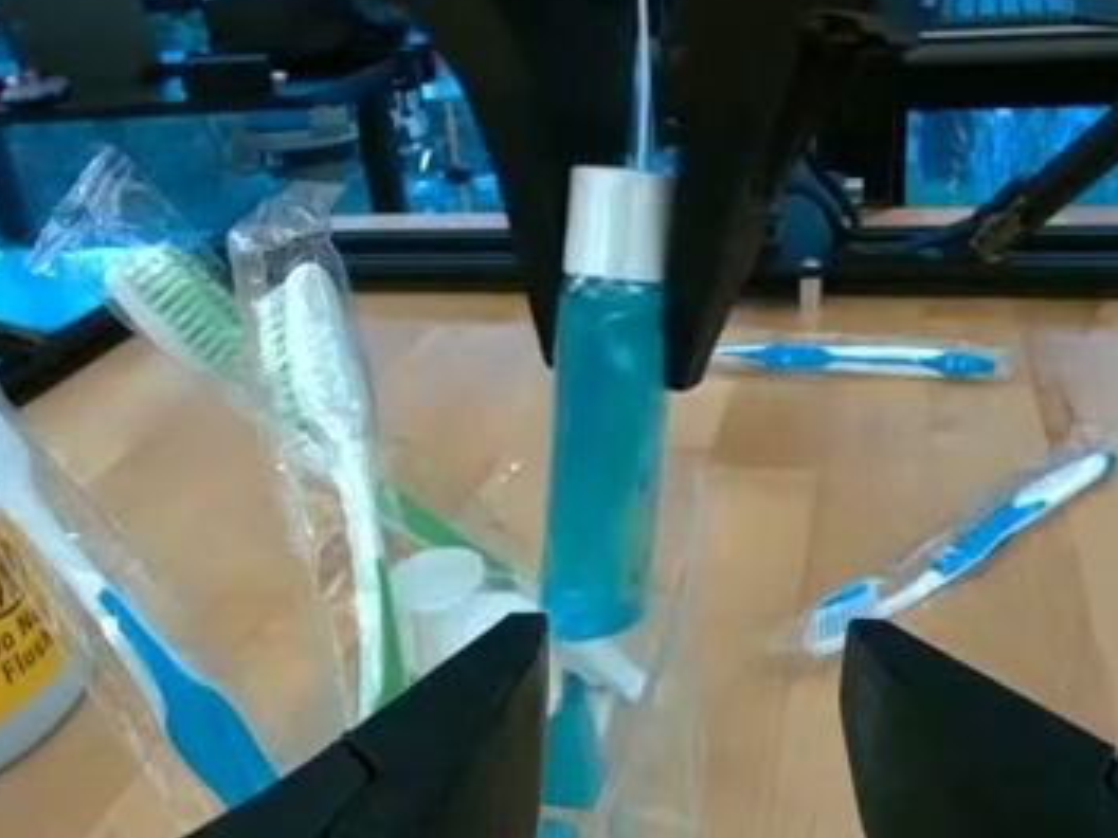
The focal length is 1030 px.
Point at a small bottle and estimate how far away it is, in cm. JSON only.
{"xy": [598, 506], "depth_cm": 19.8}
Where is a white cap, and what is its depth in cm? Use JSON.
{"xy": [620, 198], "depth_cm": 18.4}
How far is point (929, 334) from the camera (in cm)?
54.5
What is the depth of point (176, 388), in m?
0.566
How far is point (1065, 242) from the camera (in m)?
0.595
